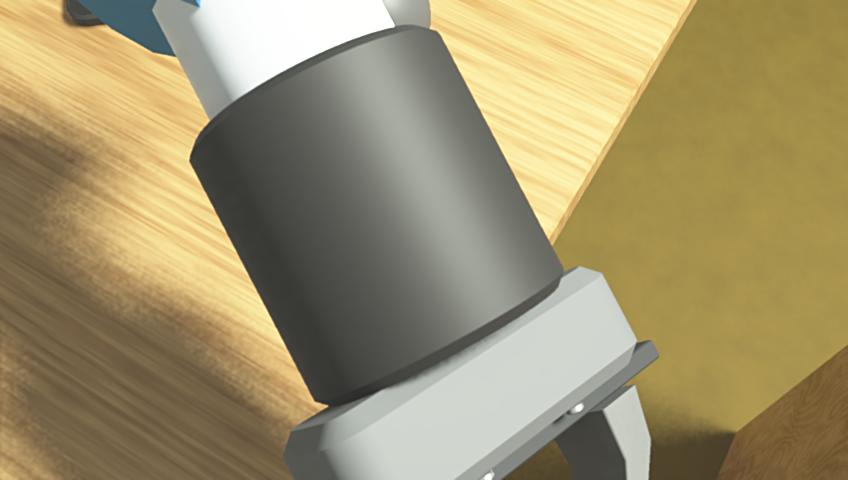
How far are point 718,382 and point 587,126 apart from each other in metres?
0.790

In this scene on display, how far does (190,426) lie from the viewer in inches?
13.57

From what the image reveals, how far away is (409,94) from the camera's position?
0.656 ft

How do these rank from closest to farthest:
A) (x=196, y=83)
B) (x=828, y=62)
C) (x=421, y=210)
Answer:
(x=421, y=210) → (x=196, y=83) → (x=828, y=62)

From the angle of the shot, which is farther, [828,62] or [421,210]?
[828,62]

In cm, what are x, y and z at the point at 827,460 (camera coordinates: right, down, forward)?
(31.6, 17.3, 68.4)

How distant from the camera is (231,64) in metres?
0.207

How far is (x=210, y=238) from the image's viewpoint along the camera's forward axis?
382 mm

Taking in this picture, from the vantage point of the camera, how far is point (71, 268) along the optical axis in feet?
1.232

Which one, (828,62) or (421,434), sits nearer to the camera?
(421,434)

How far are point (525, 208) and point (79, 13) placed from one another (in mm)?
307

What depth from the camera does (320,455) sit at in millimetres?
193

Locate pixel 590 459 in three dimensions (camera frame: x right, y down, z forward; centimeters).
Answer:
(4.7, 6.2, 24.5)

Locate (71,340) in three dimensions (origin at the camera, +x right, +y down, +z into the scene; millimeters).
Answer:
(-146, 42, 361)

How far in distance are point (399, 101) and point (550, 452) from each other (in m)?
0.926

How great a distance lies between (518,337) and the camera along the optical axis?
0.716ft

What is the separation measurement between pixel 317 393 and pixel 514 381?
1.90 inches

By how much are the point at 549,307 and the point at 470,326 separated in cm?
3.9

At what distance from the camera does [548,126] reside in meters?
0.410

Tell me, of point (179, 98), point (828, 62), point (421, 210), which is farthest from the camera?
point (828, 62)

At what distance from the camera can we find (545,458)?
1059 millimetres

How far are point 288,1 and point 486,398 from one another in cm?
10.5
